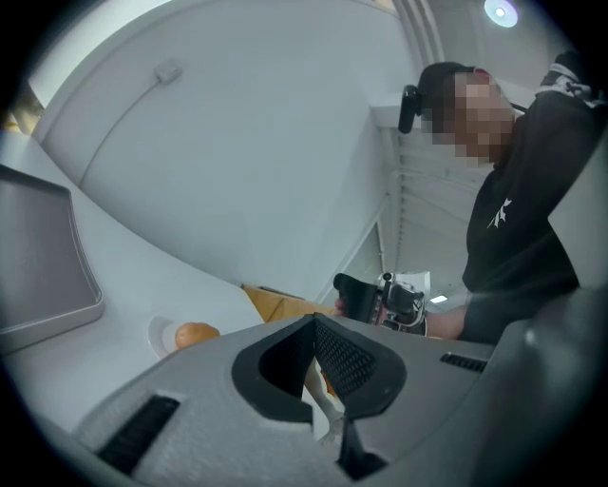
Prompt: Estimate how far from the lens the food at (196, 335) is. Spell it out.
Response: eighteen centimetres

Prompt: depth from camera for point (338, 243)
Spell it out.
Response: one hundred forty-one centimetres

Prompt: what depth is point (287, 197) at
Spell it out.
Response: seventy-nine centimetres

Prompt: What distance is point (189, 245) from the camera at? Spell it out.
Response: fifty-three centimetres

Prompt: Of the two, point (394, 137) and point (422, 261), which is closest to the camera?
Response: point (394, 137)

Prompt: Compute the depth of point (186, 155) in camera coordinates. Spell it out.
Response: forty centimetres

Prompt: what is distance of point (277, 300) to the camera
Spell it out.
Response: one hundred one centimetres

